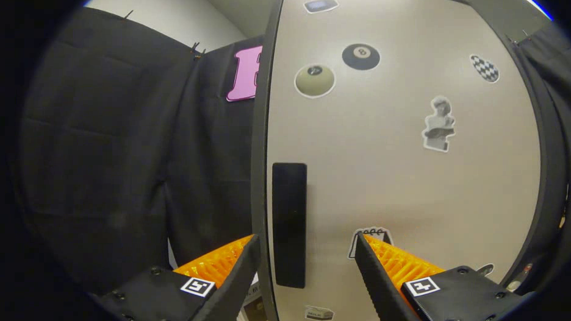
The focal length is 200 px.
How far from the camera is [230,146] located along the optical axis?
0.744 m

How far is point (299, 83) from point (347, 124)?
71 mm

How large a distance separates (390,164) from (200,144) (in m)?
0.789

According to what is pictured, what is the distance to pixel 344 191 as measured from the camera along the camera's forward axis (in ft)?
0.570

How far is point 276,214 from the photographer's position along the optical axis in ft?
0.574

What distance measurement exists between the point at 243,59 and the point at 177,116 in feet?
1.452

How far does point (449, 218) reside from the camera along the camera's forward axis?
0.135 meters

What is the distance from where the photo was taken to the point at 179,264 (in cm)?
77.5

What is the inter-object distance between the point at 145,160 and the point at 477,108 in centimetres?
101.7

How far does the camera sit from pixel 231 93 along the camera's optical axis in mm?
785

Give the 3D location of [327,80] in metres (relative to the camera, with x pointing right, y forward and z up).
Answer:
(0.041, 0.185, 0.093)

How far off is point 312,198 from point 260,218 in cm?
5.5

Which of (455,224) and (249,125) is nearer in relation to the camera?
(455,224)

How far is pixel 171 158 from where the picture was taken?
2.782 ft

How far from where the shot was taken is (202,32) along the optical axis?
1.494m

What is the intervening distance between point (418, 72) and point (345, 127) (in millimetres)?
108

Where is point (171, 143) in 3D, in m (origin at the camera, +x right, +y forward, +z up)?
(-0.554, 0.855, 0.091)

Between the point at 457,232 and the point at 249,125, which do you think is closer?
the point at 457,232

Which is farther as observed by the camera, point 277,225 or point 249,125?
point 249,125

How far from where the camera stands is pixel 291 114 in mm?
194

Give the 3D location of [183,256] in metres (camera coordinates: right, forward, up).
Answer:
(-0.509, 0.767, -0.523)
